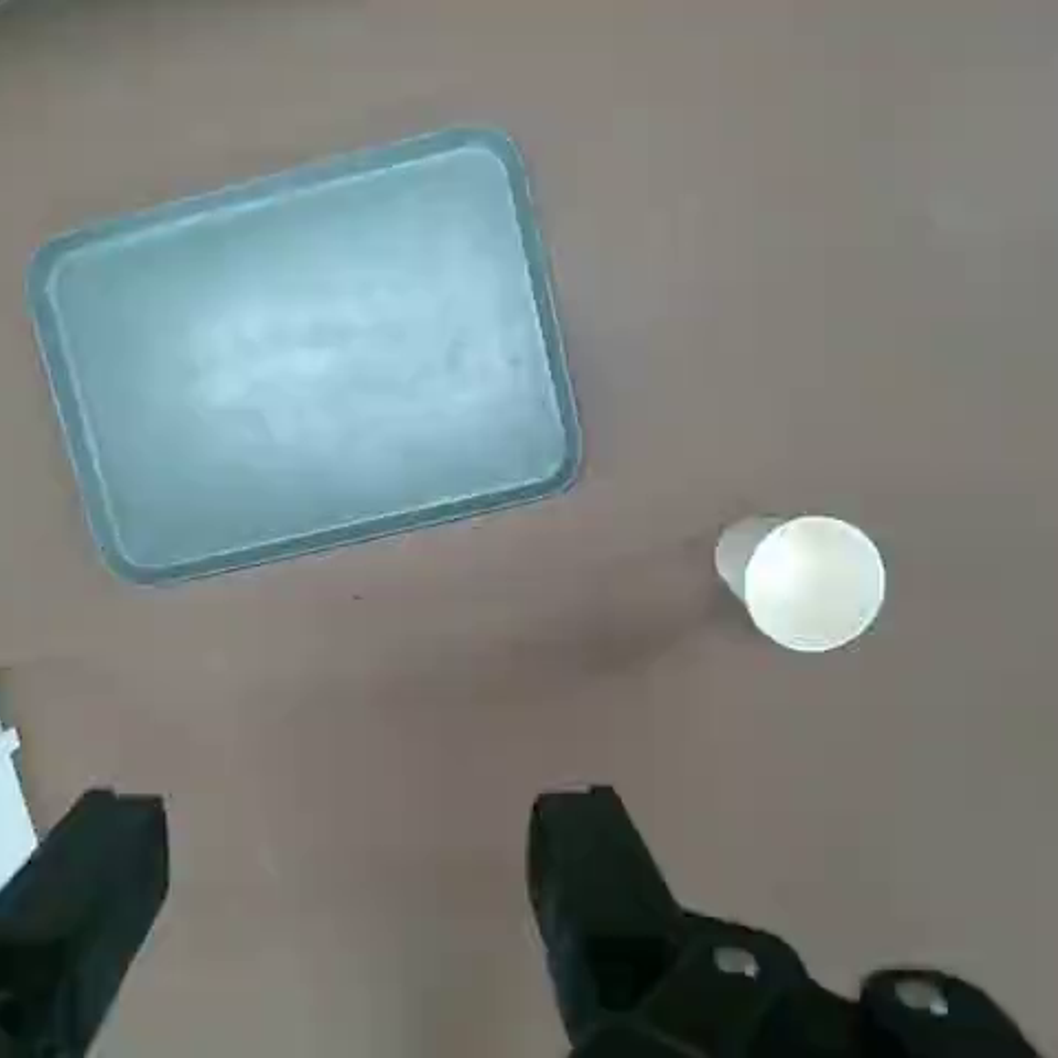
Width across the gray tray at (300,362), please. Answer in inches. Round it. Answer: About 14 in across.
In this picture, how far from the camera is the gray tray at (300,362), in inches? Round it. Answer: Its depth is about 23 in.
